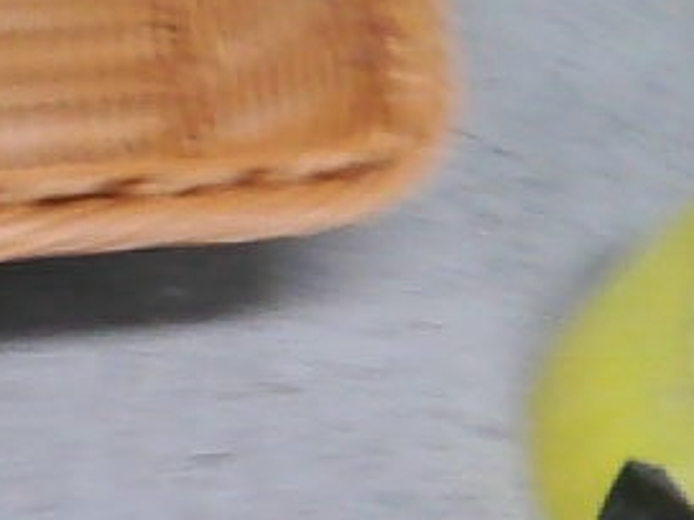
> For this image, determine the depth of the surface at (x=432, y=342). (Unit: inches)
about 11.5 inches
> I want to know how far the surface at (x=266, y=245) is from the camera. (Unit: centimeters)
about 29.2 centimeters
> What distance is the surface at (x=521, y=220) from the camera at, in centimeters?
about 31.8 centimeters
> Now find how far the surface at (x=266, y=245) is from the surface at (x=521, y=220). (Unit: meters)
about 0.067 meters
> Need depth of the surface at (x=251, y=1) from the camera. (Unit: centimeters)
about 28.4 centimeters
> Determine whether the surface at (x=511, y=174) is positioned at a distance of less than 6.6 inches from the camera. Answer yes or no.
no
